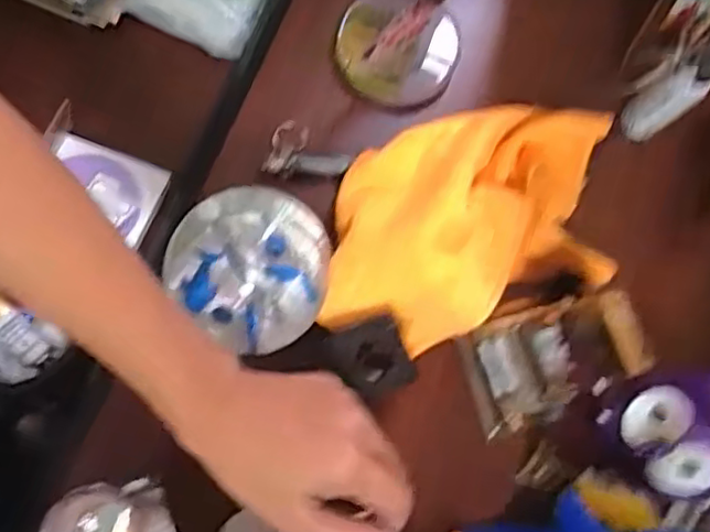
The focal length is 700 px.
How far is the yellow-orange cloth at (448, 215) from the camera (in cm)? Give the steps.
Opposite edges: (318, 322), (612, 118)
Actual size: about 24.3 cm
Size in pixels = sqrt((612 - 318)^2 + (322 - 118)^2) = 358 px
Depth = focal length * actual size / size in pixels = 700 * 24.3 / 358 = 47.5 cm
